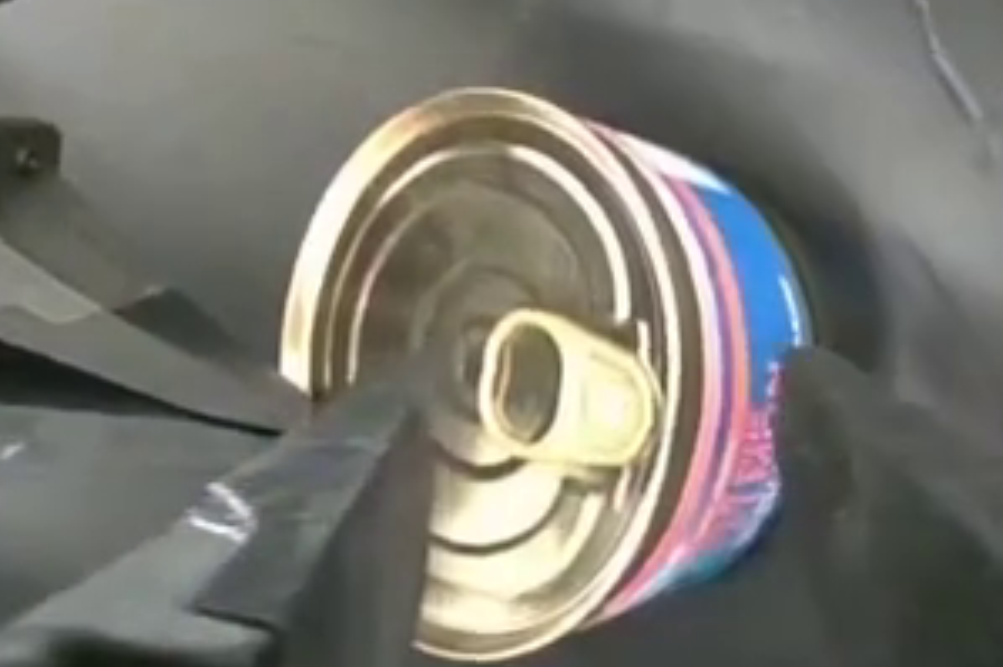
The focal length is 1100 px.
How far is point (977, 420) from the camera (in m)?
0.154
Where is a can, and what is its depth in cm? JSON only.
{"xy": [524, 246], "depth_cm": 16.1}
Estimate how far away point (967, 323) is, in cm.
15.7
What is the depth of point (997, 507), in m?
0.072
